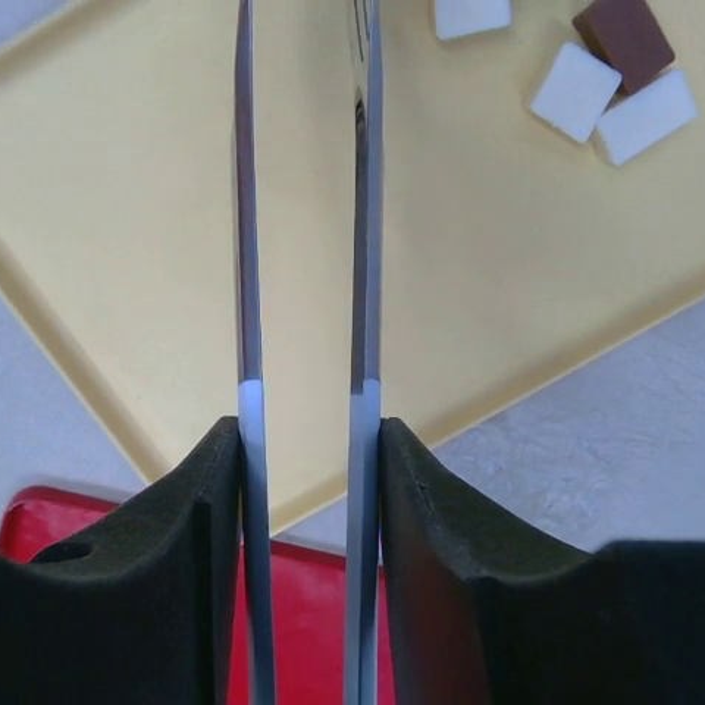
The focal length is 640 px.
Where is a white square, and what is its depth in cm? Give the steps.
Location: (577, 91)
Edge pixels: (546, 75), (604, 109)
Size in pixels = √((604 - 546)² + (109 - 75)²) = 67 px
Actual size ≈ 2.6 cm
Distance from the camera = focal length × actual size / size in pixels = 640 × 2.6 / 67 = 24.8 cm
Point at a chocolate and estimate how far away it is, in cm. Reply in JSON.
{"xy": [607, 33], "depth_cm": 23.1}
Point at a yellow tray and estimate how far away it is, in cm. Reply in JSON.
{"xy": [551, 248], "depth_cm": 27.3}
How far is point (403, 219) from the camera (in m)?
0.262
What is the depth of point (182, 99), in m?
0.237
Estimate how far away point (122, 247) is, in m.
0.253
